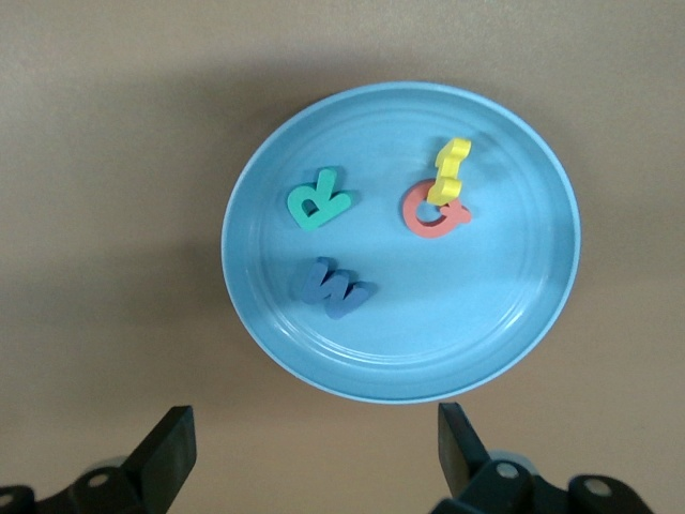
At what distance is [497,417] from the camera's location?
1.008ft

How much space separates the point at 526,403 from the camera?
300mm

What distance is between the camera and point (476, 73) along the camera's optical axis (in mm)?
210

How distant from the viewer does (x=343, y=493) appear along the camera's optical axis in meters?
0.352

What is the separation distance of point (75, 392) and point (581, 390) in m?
0.378

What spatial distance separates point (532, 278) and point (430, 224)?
0.069 meters

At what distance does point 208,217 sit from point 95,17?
0.376 ft

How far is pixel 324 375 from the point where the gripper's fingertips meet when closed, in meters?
0.111

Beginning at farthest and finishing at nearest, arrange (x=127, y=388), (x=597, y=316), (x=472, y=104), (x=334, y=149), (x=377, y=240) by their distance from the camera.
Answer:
(x=127, y=388), (x=597, y=316), (x=377, y=240), (x=334, y=149), (x=472, y=104)

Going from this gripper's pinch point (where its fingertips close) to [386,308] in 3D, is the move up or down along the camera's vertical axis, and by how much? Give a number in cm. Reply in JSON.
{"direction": "up", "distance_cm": 2.8}

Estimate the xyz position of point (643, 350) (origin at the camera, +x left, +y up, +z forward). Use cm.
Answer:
(-20.1, -6.2, 27.6)

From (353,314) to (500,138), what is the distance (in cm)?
13.4

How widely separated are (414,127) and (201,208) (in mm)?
132

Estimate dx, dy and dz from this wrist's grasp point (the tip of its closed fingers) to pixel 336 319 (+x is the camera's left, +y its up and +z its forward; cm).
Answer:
(-0.5, 2.1, 10.3)

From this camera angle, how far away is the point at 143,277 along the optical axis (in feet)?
0.888

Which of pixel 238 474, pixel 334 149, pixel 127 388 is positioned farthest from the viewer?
pixel 238 474

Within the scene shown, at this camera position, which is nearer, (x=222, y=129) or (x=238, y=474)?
(x=222, y=129)

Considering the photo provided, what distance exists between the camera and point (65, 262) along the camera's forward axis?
269 millimetres

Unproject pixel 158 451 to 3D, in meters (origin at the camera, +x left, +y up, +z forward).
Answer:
(0.054, -0.056, 0.120)

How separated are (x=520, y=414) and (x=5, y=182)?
1.234 feet

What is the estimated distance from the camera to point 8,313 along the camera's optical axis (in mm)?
288

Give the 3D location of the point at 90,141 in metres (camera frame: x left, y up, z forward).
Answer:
(0.145, 0.067, 0.234)

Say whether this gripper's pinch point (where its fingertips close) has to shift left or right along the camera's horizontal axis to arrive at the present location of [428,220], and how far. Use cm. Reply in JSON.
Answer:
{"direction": "right", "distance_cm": 5.9}

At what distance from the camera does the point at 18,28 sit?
0.692ft

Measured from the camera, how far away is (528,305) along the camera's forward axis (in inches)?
9.71

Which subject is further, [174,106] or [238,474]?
[238,474]

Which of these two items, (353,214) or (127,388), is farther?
(127,388)
